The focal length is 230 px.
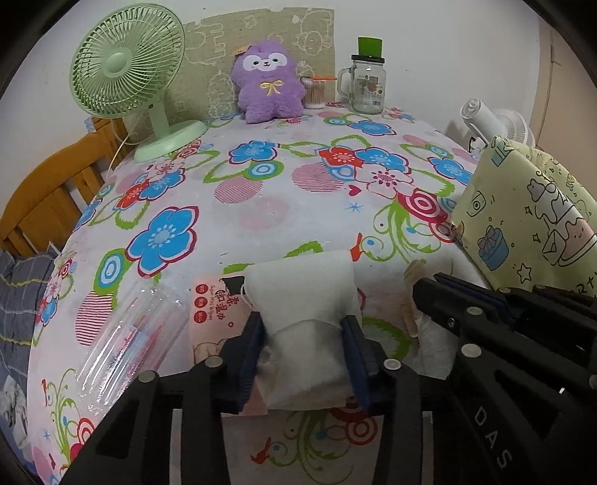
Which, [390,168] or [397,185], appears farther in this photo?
[390,168]

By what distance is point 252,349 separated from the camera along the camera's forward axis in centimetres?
8.8

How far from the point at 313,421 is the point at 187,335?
0.093 m

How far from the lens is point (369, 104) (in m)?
0.393

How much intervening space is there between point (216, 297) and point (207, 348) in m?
0.037

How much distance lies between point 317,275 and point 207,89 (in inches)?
21.79

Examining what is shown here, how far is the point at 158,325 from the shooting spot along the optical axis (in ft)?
0.441

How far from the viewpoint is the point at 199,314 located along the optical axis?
0.137 metres

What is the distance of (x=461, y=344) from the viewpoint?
0.197 feet

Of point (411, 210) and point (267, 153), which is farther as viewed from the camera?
point (267, 153)

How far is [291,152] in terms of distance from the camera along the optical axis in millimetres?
281

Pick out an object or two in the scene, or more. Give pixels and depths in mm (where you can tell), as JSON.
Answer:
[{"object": "clear plastic sleeve", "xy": [127, 340]}, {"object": "green desk fan", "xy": [129, 80]}, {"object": "glass jar mug", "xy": [368, 84]}, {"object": "table", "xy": [261, 209], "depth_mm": 204}, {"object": "purple plush toy", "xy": [267, 84], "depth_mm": 340}, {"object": "white cloth pouch", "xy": [302, 299], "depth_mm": 112}]

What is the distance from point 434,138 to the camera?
13.10 inches

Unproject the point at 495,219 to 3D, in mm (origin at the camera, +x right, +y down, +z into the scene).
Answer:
(137, -29, 117)

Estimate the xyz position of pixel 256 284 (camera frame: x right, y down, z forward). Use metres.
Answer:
(-0.024, 0.013, 0.123)

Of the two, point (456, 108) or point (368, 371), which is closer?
point (368, 371)

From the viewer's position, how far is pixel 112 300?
0.484ft
